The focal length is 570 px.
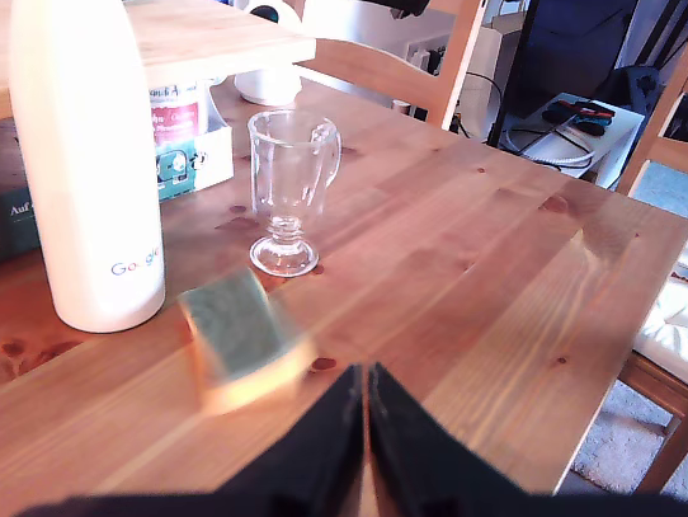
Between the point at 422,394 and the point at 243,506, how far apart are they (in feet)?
1.064

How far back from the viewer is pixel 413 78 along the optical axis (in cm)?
85.4

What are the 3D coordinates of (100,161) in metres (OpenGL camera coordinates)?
(-0.132, 0.053, -0.316)

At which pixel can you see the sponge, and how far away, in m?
(239, 327), 0.365 m

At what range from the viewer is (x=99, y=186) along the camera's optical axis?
323mm

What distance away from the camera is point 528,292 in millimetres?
478

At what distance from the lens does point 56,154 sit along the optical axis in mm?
309

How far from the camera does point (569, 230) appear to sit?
1.894ft

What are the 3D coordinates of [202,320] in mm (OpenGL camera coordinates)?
(-90, -40, -366)

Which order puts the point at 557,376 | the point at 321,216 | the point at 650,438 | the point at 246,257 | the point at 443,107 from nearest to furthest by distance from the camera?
the point at 557,376
the point at 246,257
the point at 321,216
the point at 443,107
the point at 650,438

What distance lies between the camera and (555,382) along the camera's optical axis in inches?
15.53

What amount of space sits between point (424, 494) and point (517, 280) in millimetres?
435

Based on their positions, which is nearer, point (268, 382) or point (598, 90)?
point (268, 382)

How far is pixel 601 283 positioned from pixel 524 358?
14.3 centimetres

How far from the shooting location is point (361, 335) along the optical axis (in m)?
0.408

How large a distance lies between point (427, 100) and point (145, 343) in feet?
2.002

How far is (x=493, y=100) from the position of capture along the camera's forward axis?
1.791 meters

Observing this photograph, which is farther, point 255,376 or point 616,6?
point 616,6
